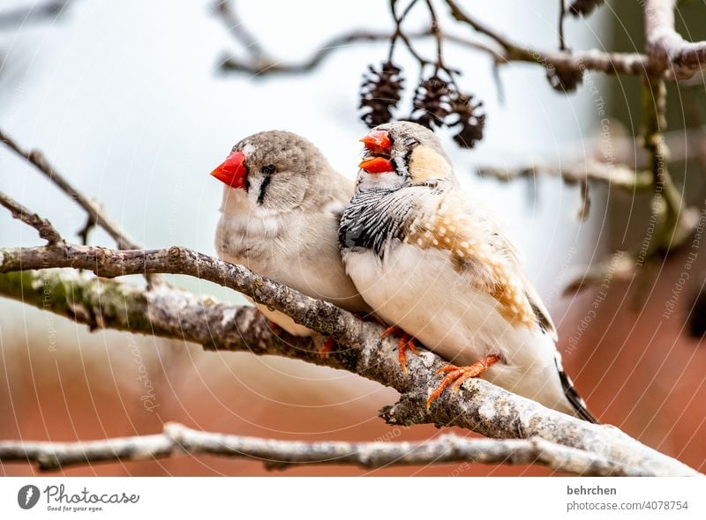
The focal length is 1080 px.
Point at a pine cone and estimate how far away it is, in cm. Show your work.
Position in the image: (380, 93)
Endpoints: (370, 127), (390, 62)
Apparent span = sqrt((390 - 370)**2 + (127 - 62)**2) = 68 px
True span ~ 1.9 cm
Depth = focal length * true span / apparent span = 1080 * 1.9 / 68 = 30.2 cm
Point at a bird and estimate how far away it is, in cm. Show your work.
Position in the image: (446, 270)
Endpoints: (362, 140), (589, 420)
Apparent span = sqrt((589 - 362)**2 + (420 - 140)**2) = 360 px
True span ~ 9.6 cm
Depth = focal length * true span / apparent span = 1080 * 9.6 / 360 = 28.8 cm
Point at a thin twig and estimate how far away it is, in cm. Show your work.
Position in the image: (578, 174)
Endpoints: (479, 169), (650, 178)
Apparent span = sqrt((650 - 479)**2 + (178 - 169)**2) = 171 px
True span ~ 5.8 cm
Depth = focal length * true span / apparent span = 1080 * 5.8 / 171 = 36.6 cm
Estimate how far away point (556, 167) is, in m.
0.36
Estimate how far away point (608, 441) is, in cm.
25.0
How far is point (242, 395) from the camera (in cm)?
31.3
